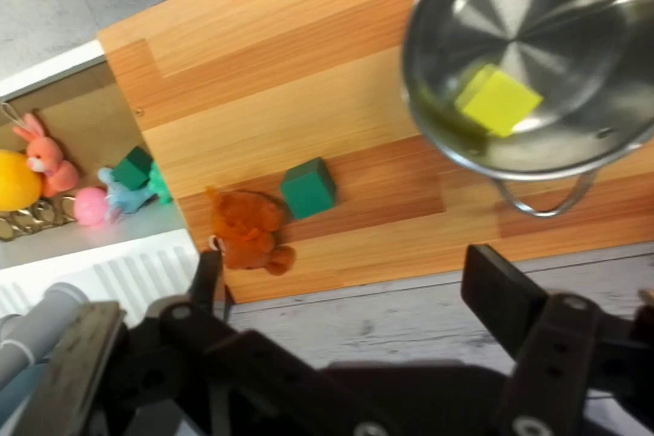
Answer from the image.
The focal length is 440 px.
If y coordinates were measured upward from the bottom edge of the photo, which of the green cube at (309, 187) or the block at (498, 100) would have the smaller y?
the green cube
To drag a selection box from the center of the green cube at (309, 187) to the center of the block at (498, 100) in top-origin pixel coordinates, would the y displacement be negative or positive?
negative
Does the green cube at (309, 187) sit sideways between the block at (498, 100) and the image's left edge?
yes
Suppose someone rolled the green cube at (309, 187) directly at the block at (498, 100). Would it head toward the left or right of the photo?
right
